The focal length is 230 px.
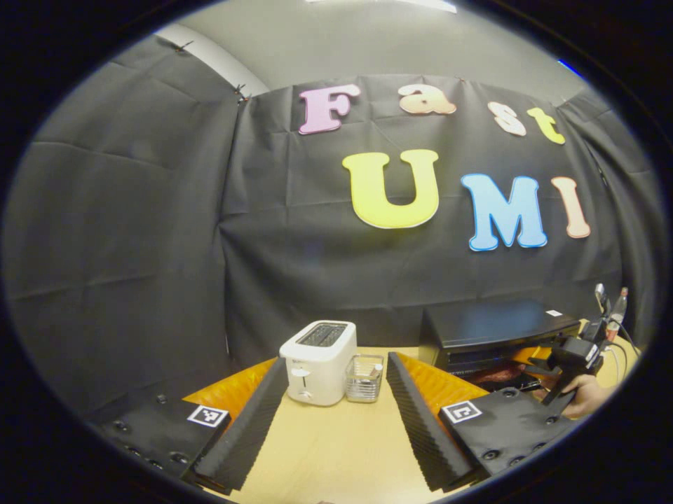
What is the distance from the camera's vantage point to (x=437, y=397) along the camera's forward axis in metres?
0.079

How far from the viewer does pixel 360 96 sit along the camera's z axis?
86.4 cm

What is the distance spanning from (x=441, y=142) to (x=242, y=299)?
1.129 metres

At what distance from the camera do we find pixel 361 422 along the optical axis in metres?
0.349

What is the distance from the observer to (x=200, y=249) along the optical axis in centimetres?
72.6

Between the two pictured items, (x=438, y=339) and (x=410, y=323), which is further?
(x=410, y=323)

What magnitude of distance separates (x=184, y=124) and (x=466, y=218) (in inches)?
47.56

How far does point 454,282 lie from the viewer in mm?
714

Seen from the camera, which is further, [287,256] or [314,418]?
[287,256]

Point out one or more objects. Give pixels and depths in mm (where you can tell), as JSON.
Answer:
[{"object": "black electric oven", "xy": [495, 332], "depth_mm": 357}, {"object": "white toaster", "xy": [317, 362], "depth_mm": 421}, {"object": "pale wooden table", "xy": [337, 448]}, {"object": "small clear glass container", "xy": [365, 378]}]

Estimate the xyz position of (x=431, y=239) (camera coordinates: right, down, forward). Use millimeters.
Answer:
(330, -49, 730)

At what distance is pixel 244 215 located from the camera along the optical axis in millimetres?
872

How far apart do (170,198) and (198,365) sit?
686 millimetres

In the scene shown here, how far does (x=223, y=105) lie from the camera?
0.871m

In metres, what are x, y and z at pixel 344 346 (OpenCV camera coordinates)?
(0.019, 0.243, 0.469)

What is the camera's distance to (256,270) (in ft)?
2.834

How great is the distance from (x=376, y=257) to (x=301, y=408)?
58.1 cm

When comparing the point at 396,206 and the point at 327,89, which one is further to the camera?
the point at 327,89
